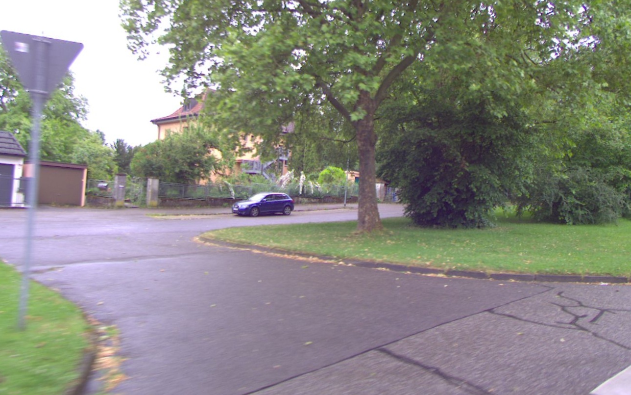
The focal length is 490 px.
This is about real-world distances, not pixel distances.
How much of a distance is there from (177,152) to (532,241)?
23.5m

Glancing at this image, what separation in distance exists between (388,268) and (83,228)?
14081 mm

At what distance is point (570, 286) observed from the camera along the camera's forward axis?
820 centimetres

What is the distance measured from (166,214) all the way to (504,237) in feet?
63.9

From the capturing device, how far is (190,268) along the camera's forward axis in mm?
10096

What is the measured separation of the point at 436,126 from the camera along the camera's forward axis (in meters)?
18.9

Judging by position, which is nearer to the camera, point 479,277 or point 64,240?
point 479,277

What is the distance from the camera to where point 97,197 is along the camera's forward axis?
96.1 feet

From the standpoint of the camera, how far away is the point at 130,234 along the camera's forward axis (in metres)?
18.4

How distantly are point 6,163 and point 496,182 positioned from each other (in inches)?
1073

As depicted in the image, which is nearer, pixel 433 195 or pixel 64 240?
pixel 64 240

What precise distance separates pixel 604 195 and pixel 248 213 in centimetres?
1844

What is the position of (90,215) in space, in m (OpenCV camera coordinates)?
(-11.47, 0.89, 24.63)

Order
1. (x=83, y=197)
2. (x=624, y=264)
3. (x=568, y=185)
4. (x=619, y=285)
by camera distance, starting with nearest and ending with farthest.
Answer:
(x=619, y=285)
(x=624, y=264)
(x=568, y=185)
(x=83, y=197)

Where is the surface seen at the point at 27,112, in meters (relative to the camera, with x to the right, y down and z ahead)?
(-27.66, -7.86, 46.12)

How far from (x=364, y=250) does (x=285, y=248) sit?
2.40 meters

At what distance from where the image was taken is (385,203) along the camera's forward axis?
4151cm

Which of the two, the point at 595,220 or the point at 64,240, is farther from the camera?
the point at 595,220

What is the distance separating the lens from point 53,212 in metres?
25.0

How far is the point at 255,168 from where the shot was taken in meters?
46.3

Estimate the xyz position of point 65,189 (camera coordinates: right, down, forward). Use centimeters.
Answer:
(-1519, -49, 2923)

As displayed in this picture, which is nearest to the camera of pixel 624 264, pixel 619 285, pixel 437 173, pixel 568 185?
pixel 619 285

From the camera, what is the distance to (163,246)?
584 inches
